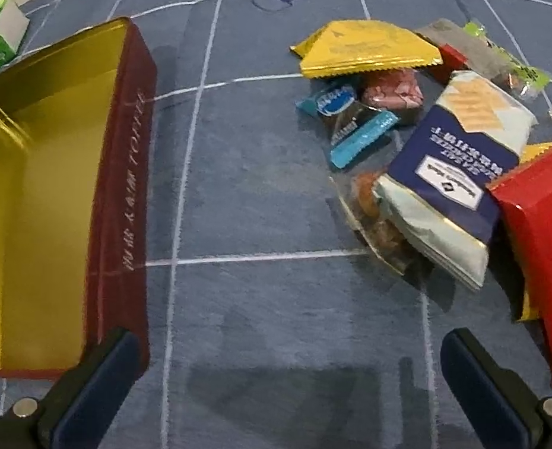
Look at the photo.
Measured from the camera, the closer of pixel (550, 408) and pixel (146, 50) is pixel (550, 408).
Between pixel (61, 127) and pixel (431, 142), the greater distance from the camera belongs to pixel (61, 127).
The depth of pixel (226, 270) is 18.2 cm.
The picture puts pixel (149, 76) at a depth of 23.7 cm.
Pixel (470, 170) sits 14.2 cm from the camera.
Going straight from pixel (149, 76) to pixel (431, 142) covers 19.6 cm.
Straight-line distance, pixel (146, 50) to pixel (61, 127): 9.2 cm.
